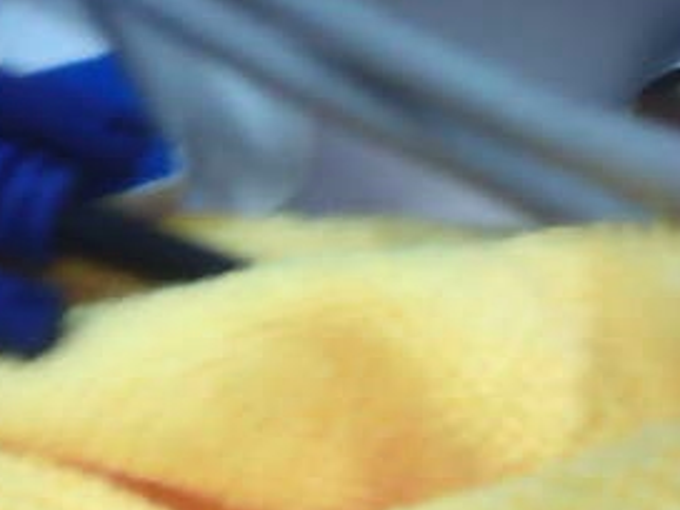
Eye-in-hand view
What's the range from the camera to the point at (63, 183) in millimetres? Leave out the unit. 99
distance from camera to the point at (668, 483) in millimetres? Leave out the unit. 76
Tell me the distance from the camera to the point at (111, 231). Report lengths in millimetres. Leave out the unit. 100
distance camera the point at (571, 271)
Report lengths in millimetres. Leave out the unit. 93
